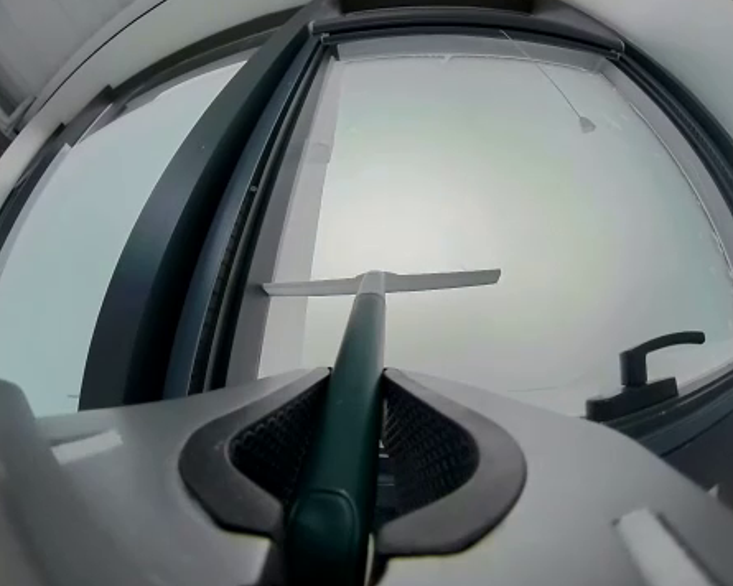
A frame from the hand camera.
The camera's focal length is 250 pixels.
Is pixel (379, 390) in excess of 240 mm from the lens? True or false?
False.
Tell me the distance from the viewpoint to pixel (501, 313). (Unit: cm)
23.7 cm.
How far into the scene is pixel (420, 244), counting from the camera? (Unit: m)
0.273 m.
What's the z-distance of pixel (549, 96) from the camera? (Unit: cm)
34.3 cm.
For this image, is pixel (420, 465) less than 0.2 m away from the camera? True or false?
True.
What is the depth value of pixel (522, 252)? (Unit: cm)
25.4 cm.
